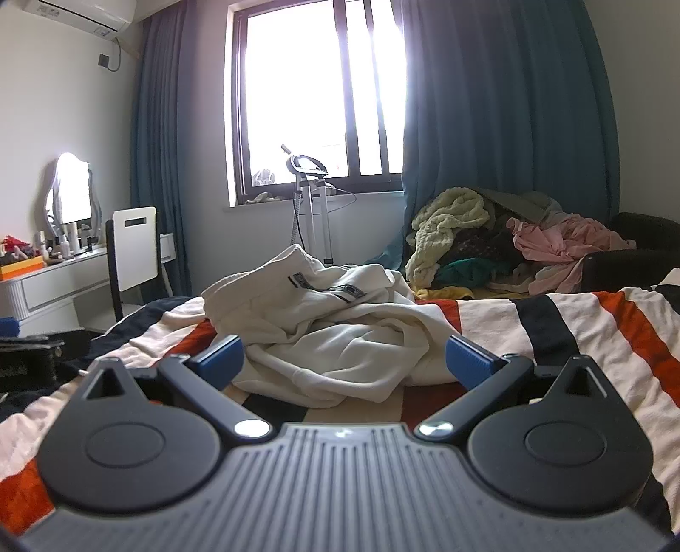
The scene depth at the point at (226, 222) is 1.9 metres.
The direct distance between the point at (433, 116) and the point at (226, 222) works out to 1.4 metres.
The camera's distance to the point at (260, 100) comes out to 1.9 metres.
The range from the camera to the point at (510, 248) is 1.2 metres.
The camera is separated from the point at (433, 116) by 1.5 metres.
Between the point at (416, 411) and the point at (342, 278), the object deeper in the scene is the point at (342, 278).
